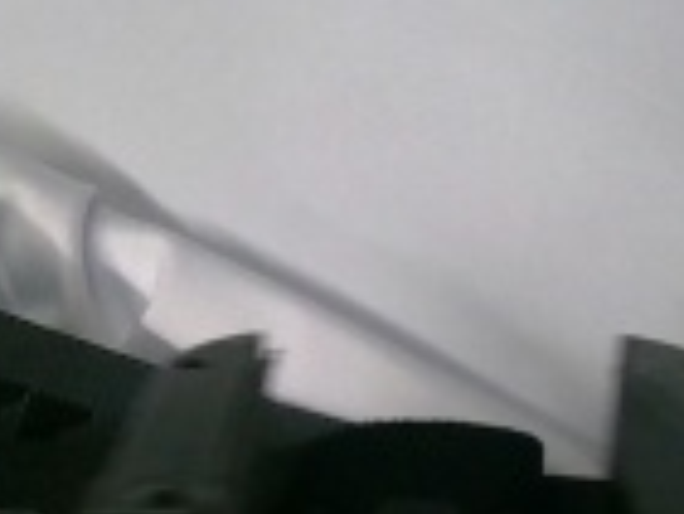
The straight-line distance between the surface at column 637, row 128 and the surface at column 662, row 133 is 0.3 cm.
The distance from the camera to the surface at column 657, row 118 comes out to 13.3 cm.
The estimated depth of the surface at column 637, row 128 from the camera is 13.4 cm.
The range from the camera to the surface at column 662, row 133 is 13.2 cm.
